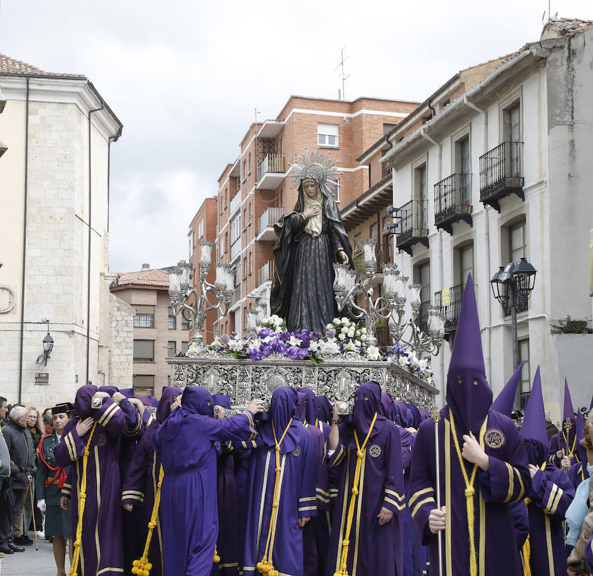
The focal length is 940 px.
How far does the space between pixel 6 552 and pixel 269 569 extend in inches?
222

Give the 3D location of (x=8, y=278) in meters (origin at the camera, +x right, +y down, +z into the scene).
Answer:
(-8.84, -0.29, 29.03)

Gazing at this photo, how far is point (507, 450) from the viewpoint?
519 cm

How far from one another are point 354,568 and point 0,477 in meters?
3.10

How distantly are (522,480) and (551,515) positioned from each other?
113 cm

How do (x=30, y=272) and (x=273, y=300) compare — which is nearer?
(x=273, y=300)

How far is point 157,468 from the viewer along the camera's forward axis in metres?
7.59

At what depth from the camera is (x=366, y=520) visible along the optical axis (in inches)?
273

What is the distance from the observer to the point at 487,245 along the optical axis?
83.8ft

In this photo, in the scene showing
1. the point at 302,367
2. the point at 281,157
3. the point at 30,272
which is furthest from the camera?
the point at 281,157

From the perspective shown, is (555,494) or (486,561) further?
(555,494)

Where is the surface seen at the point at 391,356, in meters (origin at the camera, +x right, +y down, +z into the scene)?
(1.20, 0.86, 11.90)

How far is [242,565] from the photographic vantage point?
295 inches

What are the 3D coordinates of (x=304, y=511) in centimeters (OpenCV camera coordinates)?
(6, 172, 727)

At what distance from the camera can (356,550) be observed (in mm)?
6918

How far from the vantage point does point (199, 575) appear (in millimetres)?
6938

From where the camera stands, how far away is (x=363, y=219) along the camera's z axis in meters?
36.9

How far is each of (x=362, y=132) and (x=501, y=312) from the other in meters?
20.0

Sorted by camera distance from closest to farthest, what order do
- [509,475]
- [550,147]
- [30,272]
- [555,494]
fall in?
[509,475]
[555,494]
[550,147]
[30,272]

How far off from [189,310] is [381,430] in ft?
18.6

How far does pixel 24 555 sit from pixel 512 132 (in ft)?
57.9

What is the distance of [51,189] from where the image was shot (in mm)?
29781
